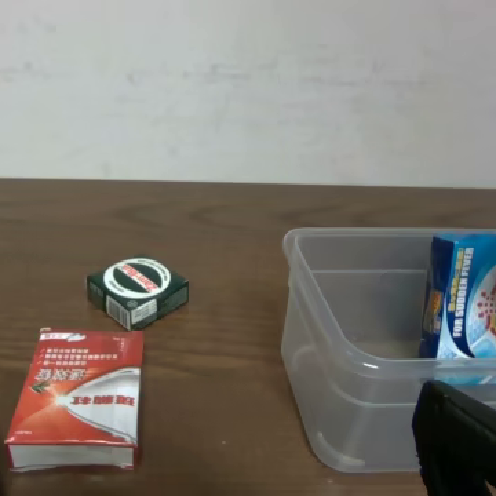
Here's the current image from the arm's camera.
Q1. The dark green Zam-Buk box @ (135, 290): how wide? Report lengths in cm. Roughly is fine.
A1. 7 centimeters

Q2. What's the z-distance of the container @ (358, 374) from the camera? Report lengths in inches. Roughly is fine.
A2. 9 inches

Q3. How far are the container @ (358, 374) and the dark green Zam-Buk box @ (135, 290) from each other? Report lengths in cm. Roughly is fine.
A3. 19 centimeters

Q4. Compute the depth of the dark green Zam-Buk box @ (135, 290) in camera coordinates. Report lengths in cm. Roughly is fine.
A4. 36 centimeters

